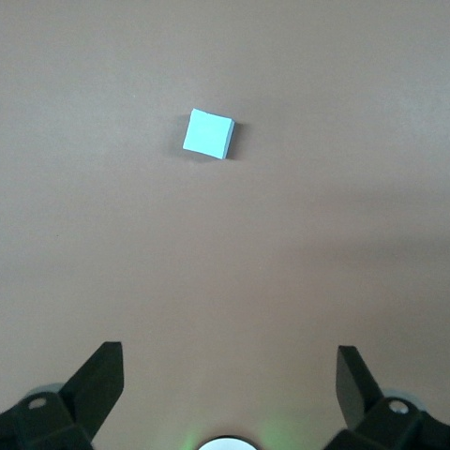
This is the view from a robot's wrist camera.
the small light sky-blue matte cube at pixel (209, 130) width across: 6 centimetres
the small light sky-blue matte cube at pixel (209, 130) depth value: 53 centimetres
